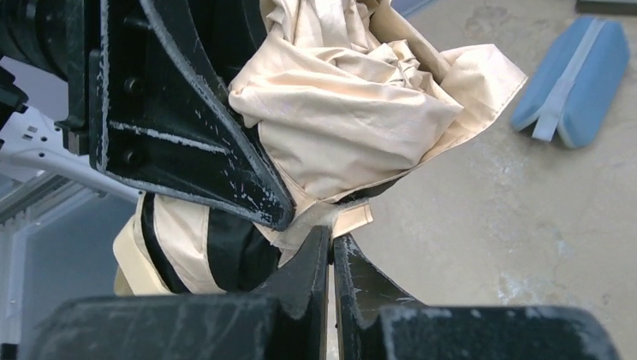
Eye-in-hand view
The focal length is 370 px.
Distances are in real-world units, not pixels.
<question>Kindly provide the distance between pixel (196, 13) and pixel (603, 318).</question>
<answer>48.3 centimeters</answer>
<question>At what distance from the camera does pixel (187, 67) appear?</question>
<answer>13.6 centimeters</answer>
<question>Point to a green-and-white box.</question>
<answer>I can't find the green-and-white box in this picture.</answer>
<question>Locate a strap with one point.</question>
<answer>(348, 220)</answer>
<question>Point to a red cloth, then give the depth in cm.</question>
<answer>I can't spot any red cloth.</answer>
